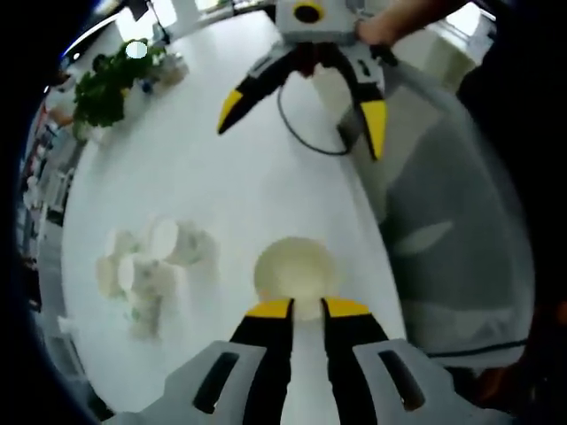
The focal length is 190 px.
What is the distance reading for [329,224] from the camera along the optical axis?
25.2cm

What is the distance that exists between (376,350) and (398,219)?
23.8 centimetres

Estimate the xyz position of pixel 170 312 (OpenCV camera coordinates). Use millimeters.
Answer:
(-211, 151, 218)

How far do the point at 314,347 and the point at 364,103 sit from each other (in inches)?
10.80

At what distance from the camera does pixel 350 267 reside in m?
0.234

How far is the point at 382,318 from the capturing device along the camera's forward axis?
21.1cm

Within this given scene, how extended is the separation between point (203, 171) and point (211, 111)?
16.9 centimetres

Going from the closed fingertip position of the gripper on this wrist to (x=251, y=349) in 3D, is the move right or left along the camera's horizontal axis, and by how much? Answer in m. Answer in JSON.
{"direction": "left", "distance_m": 0.018}

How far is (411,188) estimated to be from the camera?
9.16 inches

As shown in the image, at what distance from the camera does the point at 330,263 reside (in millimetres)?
156

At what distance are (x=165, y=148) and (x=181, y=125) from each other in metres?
0.068

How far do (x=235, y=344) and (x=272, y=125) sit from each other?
331 millimetres

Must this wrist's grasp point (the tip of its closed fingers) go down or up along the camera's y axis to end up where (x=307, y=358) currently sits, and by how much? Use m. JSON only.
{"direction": "down", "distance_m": 0.135}

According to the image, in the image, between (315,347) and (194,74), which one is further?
(194,74)

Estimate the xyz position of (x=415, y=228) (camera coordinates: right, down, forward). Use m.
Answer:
(0.158, 0.016, 0.231)

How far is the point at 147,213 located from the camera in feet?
0.884

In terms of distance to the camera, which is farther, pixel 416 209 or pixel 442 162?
pixel 416 209

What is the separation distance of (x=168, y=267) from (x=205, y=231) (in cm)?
9.4

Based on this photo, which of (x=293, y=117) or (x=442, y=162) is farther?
(x=293, y=117)

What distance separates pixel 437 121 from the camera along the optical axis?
0.171 metres

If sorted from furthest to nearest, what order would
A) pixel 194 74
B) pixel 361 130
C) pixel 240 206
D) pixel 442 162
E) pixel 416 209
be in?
1. pixel 194 74
2. pixel 361 130
3. pixel 240 206
4. pixel 416 209
5. pixel 442 162

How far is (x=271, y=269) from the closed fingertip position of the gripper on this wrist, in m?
0.040

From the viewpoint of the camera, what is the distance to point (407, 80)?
0.177 metres

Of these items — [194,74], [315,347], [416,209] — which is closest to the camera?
[315,347]

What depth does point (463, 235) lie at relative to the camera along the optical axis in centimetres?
16.2

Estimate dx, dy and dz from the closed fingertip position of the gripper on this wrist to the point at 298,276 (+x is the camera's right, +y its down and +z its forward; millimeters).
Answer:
(-1, -1, 30)

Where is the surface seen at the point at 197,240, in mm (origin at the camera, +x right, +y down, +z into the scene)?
(-129, 28, 203)
